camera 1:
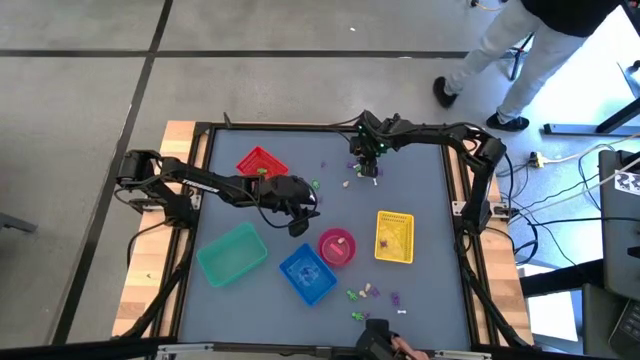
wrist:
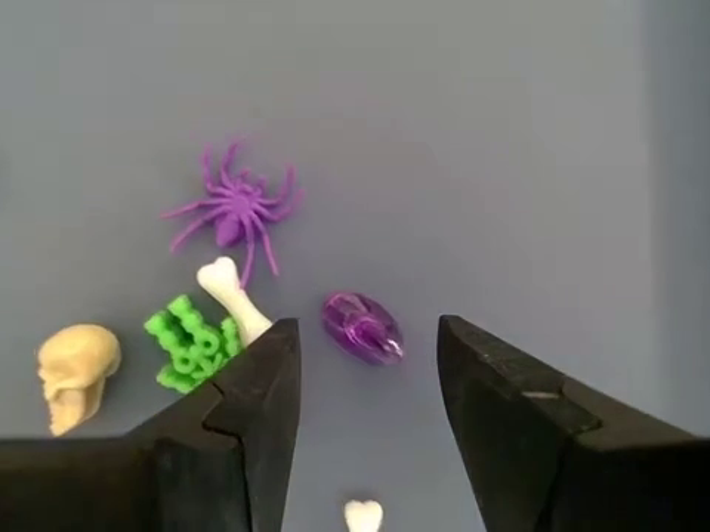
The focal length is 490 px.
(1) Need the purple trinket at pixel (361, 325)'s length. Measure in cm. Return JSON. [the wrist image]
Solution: {"estimate_cm": 2.4}
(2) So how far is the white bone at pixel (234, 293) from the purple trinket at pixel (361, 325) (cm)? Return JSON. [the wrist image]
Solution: {"estimate_cm": 3.4}
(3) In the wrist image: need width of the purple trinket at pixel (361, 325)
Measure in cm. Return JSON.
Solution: {"estimate_cm": 1.5}
